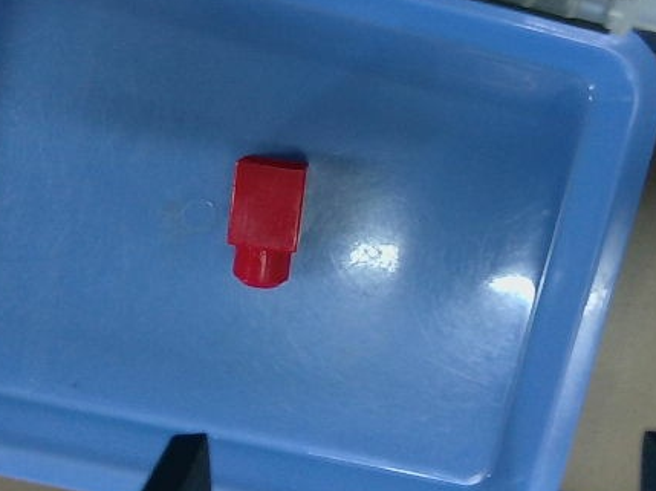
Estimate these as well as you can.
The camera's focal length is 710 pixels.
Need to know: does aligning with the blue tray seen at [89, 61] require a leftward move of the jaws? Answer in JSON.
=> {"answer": true}
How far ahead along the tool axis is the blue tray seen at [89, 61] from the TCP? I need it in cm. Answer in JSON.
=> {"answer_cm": 17.8}
